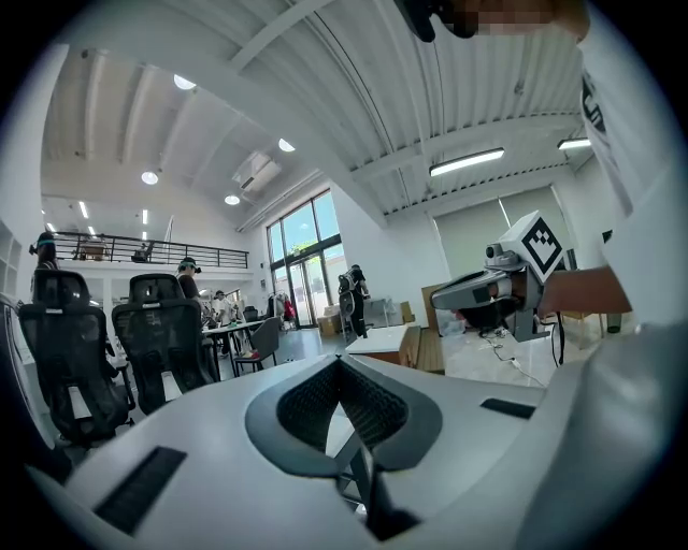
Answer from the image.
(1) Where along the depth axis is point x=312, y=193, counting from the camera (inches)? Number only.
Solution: 194.8
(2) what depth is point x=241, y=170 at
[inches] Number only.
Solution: 157.0
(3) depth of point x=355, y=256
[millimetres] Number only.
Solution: 4156
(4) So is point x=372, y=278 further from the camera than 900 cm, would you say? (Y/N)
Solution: N
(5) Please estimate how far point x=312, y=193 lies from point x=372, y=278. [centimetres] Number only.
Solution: 340.9
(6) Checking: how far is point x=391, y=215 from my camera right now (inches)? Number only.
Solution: 147.4
